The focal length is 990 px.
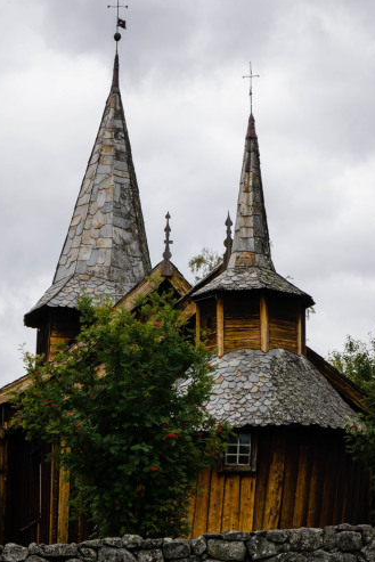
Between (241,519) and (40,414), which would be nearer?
(40,414)

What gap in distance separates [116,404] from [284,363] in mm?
6712

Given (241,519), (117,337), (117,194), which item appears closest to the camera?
(117,337)

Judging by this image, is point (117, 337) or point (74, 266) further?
point (74, 266)

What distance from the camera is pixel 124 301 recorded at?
2495cm

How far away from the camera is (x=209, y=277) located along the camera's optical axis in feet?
83.2

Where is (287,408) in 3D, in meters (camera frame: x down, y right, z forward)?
(2.58, 2.02, 19.94)

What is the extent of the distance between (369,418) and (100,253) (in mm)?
12118

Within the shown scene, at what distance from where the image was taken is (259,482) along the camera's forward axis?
65.5 ft

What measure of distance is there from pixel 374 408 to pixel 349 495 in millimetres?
4712

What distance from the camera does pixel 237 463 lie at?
65.7 ft

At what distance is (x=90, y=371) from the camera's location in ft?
52.9

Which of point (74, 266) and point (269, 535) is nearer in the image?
point (269, 535)

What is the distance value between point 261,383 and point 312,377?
1.64 meters

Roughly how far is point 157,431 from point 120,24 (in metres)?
21.5

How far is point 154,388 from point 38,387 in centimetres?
233

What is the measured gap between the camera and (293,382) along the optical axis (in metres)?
20.9

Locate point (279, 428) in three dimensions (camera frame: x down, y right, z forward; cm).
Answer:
(298, 187, 1999)

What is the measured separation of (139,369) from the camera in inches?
618

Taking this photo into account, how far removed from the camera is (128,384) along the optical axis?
15566 mm

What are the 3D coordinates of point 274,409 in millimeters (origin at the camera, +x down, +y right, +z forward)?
(2581, 1736, 19792)

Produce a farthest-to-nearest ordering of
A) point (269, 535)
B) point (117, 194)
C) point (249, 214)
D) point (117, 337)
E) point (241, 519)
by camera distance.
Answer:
1. point (117, 194)
2. point (249, 214)
3. point (241, 519)
4. point (117, 337)
5. point (269, 535)

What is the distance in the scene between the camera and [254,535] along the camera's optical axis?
43.5 ft
